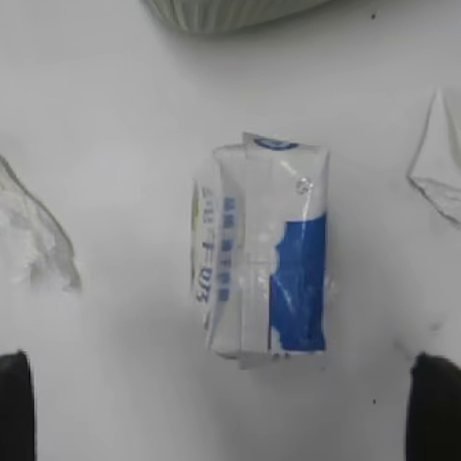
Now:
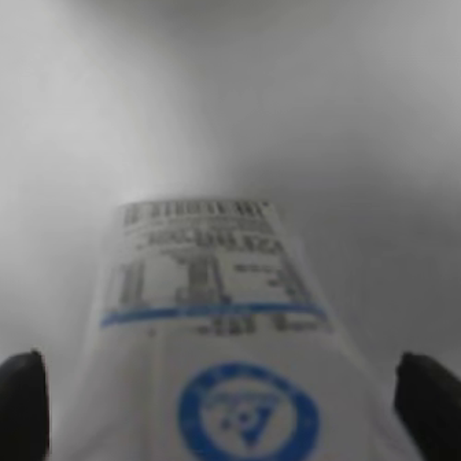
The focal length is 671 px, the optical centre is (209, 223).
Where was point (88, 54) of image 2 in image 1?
[187, 90]
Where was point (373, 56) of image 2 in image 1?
[330, 97]
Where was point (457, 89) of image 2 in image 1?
[374, 115]
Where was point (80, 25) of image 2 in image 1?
[184, 76]
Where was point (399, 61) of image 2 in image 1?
[344, 99]
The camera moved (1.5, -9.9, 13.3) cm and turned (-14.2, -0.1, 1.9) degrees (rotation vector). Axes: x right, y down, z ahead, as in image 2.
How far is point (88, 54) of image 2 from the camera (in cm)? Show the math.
In image 1: (187, 90)
Lens distortion: small
With the camera's turn undone = (187, 90) rotated by (14.2, 0.1, -1.9) degrees = (179, -95)
Parallax in y = -95 - 54 = -149 px
Pixels from centre = -95 - 223 = -318 px
Depth = (focal length × move down - pixels from centre × move ahead) / parallax = (671 × (-9.9) - (-318) × 13.3) / (-149) = (-6642.9 - (-4229.4)) / (-149) = -2413.5 / (-149) = 16.2 cm
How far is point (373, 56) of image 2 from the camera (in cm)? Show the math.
In image 1: (330, 97)
Lens distortion: small
With the camera's turn undone = (330, 97) rotated by (14.2, 0.1, -1.9) degrees = (334, -92)
Parallax in y = -92 - 56 = -148 px
Pixels from centre = -92 - 223 = -315 px
Depth = (focal length × move down - pixels from centre × move ahead) / parallax = (671 × (-9.9) - (-315) × 13.3) / (-148) = (-6642.9 - (-4189.5)) / (-148) = -2453.4 / (-148) = 16.6 cm
